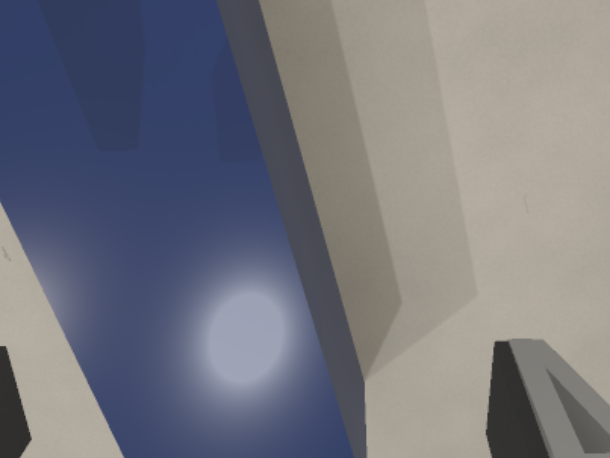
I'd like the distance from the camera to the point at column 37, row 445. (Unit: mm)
approximately 203 millimetres
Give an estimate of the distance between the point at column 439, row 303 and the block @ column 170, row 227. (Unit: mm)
approximately 85 millimetres
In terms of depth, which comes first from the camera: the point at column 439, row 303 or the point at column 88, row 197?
the point at column 88, row 197
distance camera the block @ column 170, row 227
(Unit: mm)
approximately 120 millimetres
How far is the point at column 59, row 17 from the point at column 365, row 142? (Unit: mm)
approximately 75 millimetres
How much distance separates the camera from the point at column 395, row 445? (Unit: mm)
approximately 196 millimetres
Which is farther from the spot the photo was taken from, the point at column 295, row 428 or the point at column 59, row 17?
the point at column 295, row 428
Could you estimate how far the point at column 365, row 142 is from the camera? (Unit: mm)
approximately 155 millimetres
